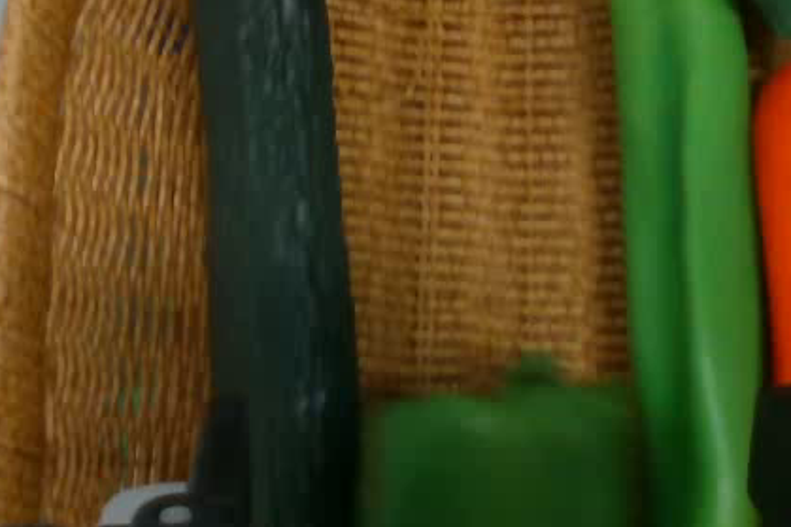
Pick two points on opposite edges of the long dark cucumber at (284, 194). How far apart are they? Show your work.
Real size ≈ 3.3 cm
Edge pixels: (210, 199), (338, 192)
Apparent size = √((338 − 210)² + (199 − 192)²) = 128 px
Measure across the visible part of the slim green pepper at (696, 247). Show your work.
Real size ≈ 3.1 cm
Edge pixels: (625, 252), (755, 243)
Apparent size = √((755 − 625)² + (252 − 243)²) = 130 px
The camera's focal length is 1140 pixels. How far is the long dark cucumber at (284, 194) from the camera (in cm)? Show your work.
Distance from the camera = focal length × real size ÷ apparent size = 1140 × 3.3 ÷ 128 = 29.4 cm
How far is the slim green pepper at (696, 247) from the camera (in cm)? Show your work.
Distance from the camera = focal length × real size ÷ apparent size = 1140 × 3.1 ÷ 130 = 27.2 cm
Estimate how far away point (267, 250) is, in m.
0.29
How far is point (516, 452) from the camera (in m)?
0.25
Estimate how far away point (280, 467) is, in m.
0.28
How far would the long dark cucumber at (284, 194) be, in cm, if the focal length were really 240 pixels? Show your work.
Distance from the camera = focal length × real size ÷ apparent size = 240 × 3.3 ÷ 128 = 6.2 cm
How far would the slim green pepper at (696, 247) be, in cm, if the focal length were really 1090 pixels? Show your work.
Distance from the camera = focal length × real size ÷ apparent size = 1090 × 3.1 ÷ 130 = 26.0 cm
